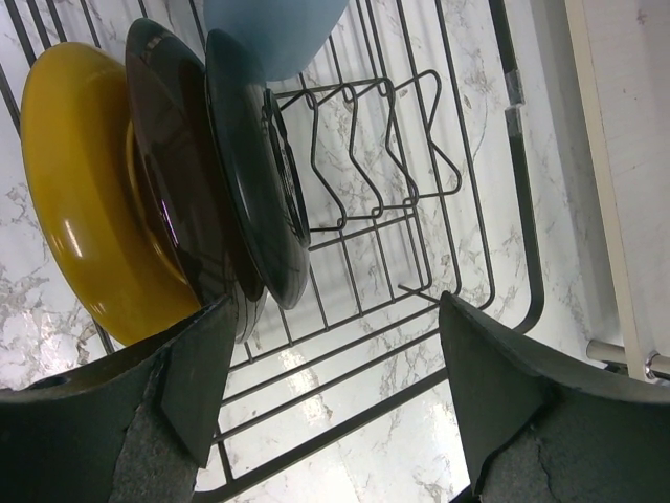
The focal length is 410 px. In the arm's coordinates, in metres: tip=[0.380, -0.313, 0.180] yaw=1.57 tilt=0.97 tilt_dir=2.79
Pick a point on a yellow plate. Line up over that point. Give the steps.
Yellow plate: pixel (74, 200)
Where the gripper would land: (287, 293)
Offset right in the image ≈ -0.085 m
Offset up in the image ≈ 0.037 m
Image right, in the arm's axes = (cos(yaw), sin(yaw)) = (cos(1.57), sin(1.57)) = (0.001, 1.000)
Image up, in the arm's axes = (-sin(yaw), cos(yaw)) = (-1.000, 0.001)
Move = offset right × image right + offset up × image up = -0.085 × (0.001, 1.000) + 0.037 × (-1.000, 0.001) = (-0.037, -0.085) m
Target = tip + move = (0.380, -0.313) + (-0.037, -0.085) = (0.343, -0.398) m
Length of the move = √((-0.037)² + (-0.085)²) = 0.093 m
Lined up to begin with (within 0.02 m)? 0.093 ≥ 0.02, so no
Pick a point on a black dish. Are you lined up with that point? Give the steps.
Black dish: pixel (255, 178)
Where the gripper would land: (287, 293)
Offset right in the image ≈ -0.023 m
Offset up in the image ≈ 0.049 m
Image right, in the arm's axes = (cos(yaw), sin(yaw)) = (cos(1.57), sin(1.57)) = (0.001, 1.000)
Image up, in the arm's axes = (-sin(yaw), cos(yaw)) = (-1.000, 0.001)
Move = offset right × image right + offset up × image up = -0.023 × (0.001, 1.000) + 0.049 × (-1.000, 0.001) = (-0.049, -0.023) m
Target = tip + move = (0.380, -0.313) + (-0.049, -0.023) = (0.331, -0.336) m
Length of the move = √((-0.049)² + (-0.023)²) = 0.054 m
Lined up (within 0.02 m)? 0.054 ≥ 0.02, so no
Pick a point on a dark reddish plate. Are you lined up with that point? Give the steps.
Dark reddish plate: pixel (172, 178)
Where the gripper would land: (287, 293)
Offset right in the image ≈ -0.055 m
Offset up in the image ≈ 0.045 m
Image right, in the arm's axes = (cos(yaw), sin(yaw)) = (cos(1.57), sin(1.57)) = (0.001, 1.000)
Image up, in the arm's axes = (-sin(yaw), cos(yaw)) = (-1.000, 0.001)
Move = offset right × image right + offset up × image up = -0.055 × (0.001, 1.000) + 0.045 × (-1.000, 0.001) = (-0.045, -0.055) m
Target = tip + move = (0.380, -0.313) + (-0.045, -0.055) = (0.335, -0.368) m
Length of the move = √((-0.045)² + (-0.055)²) = 0.071 m
Lined up (within 0.02 m)? 0.071 ≥ 0.02, so no
